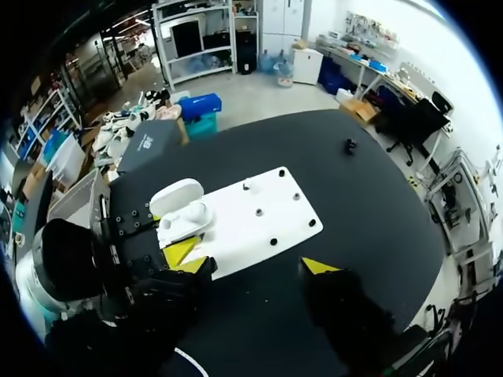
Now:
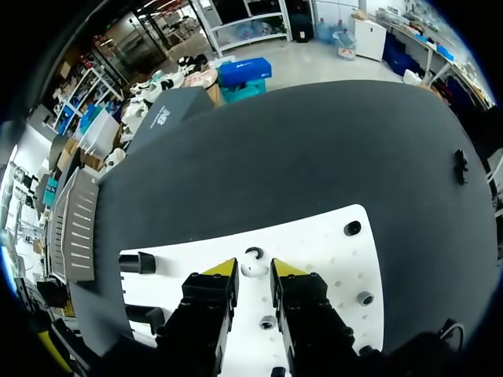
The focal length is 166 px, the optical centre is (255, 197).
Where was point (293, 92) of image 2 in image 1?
[248, 126]
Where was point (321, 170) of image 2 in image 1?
[265, 158]
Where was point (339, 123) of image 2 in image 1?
[272, 139]
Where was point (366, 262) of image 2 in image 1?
[291, 185]
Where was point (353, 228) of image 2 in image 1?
[281, 174]
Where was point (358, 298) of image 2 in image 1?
[293, 198]
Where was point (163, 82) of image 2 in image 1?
[141, 114]
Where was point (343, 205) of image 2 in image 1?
[273, 168]
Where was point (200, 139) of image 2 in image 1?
[203, 150]
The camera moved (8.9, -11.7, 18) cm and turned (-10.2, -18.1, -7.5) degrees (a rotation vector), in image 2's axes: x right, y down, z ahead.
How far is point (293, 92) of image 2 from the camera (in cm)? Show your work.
In image 1: (248, 126)
Lens distortion: too large to triangulate
Estimated depth ≈ 19.6 cm
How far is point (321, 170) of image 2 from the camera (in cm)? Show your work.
In image 1: (265, 158)
Lens distortion: too large to triangulate
Estimated depth ≈ 14.9 cm
